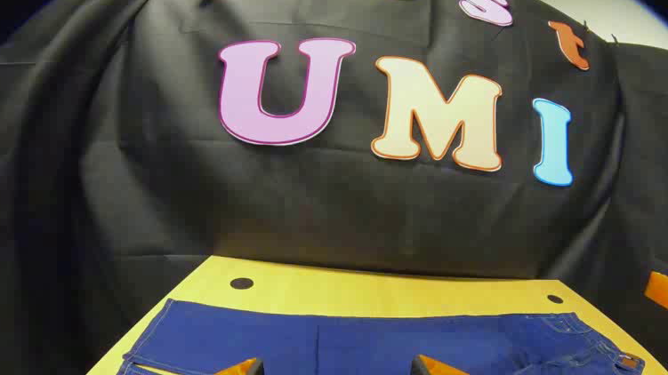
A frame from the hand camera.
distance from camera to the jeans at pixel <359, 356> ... 33.6 cm
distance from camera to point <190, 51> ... 61.0 cm
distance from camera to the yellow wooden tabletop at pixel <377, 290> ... 58.1 cm
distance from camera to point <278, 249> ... 67.9 cm
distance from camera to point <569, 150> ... 62.0 cm
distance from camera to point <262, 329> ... 39.4 cm
